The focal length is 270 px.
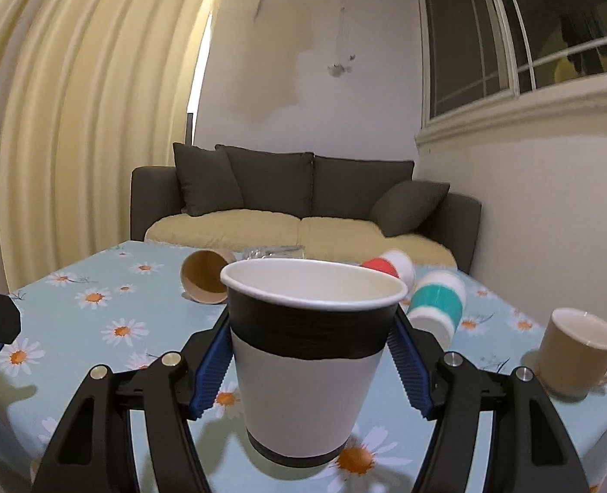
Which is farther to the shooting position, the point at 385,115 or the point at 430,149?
the point at 385,115

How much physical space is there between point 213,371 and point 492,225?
97.8 centimetres

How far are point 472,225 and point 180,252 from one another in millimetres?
928

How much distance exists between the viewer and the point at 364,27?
48.51 inches

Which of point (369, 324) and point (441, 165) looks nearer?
point (369, 324)

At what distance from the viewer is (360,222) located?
1.190 m

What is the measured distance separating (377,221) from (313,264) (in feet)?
3.430

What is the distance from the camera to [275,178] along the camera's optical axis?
1.295 metres

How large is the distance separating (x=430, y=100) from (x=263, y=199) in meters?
1.109

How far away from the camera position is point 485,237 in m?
0.800

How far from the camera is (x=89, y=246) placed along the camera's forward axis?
806 millimetres

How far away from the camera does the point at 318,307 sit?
72mm

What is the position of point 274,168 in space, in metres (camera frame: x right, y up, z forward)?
(-0.145, 0.394, 1.291)

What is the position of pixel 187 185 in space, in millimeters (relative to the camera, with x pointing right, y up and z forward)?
(-474, 248, 995)

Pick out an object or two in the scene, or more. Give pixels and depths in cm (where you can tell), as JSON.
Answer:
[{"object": "teal-banded cup", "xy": [437, 305], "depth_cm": 23.1}, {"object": "daisy tablecloth", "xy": [97, 327], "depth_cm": 21.3}, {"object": "black band", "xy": [309, 357]}, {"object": "beige mug", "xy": [579, 350]}, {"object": "sofa", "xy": [305, 214]}]

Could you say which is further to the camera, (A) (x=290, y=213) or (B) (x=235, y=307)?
(A) (x=290, y=213)

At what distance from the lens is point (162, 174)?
89.8 cm

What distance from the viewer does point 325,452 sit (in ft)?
0.318
